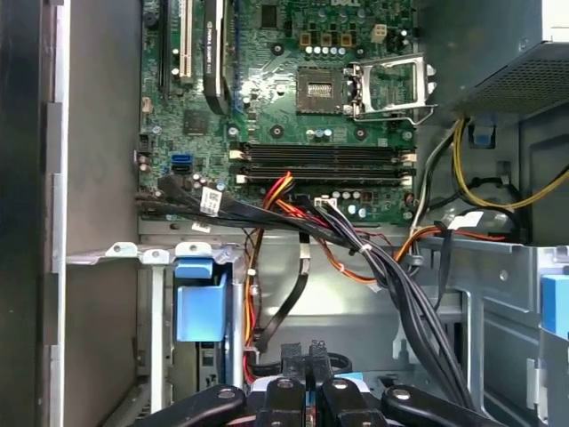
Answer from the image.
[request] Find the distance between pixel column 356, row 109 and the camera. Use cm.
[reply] Pixel column 356, row 109 sits about 31.2 cm away.
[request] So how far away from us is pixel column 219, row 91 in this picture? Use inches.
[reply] Looks like 9.6 in.
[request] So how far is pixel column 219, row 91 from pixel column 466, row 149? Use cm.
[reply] That's roughly 23.5 cm.
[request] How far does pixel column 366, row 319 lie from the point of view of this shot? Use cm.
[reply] Around 33.1 cm.
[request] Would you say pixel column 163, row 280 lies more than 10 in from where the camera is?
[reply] no
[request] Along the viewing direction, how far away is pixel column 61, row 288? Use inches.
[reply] Somewhere near 6.1 in.
